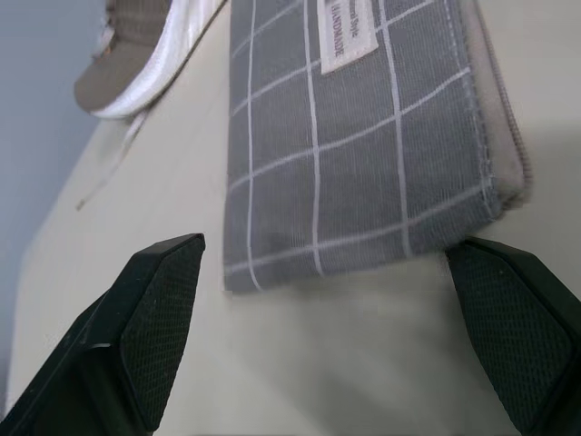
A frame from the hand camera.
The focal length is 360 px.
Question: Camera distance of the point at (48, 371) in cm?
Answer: 5.3

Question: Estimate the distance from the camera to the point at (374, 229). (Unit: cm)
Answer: 10.6

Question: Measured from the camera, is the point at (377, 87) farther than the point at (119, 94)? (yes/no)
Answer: No

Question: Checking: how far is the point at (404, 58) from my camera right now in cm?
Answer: 11.0

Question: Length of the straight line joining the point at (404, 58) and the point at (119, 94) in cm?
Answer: 33.6

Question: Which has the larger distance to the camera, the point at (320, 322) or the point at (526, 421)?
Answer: point at (320, 322)

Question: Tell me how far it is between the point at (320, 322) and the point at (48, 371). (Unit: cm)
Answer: 8.5

